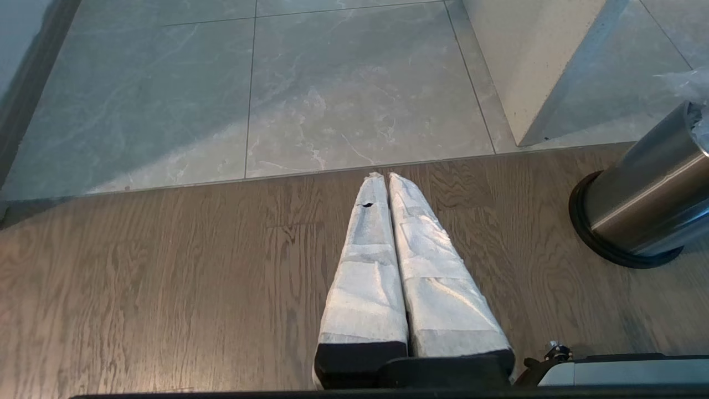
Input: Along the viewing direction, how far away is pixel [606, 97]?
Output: 937 mm
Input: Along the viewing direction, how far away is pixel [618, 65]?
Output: 990 mm
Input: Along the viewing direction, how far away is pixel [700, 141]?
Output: 511 mm
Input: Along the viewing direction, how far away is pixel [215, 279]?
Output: 744 mm
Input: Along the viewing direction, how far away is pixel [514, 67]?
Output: 846 mm
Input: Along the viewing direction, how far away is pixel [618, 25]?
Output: 1050 mm
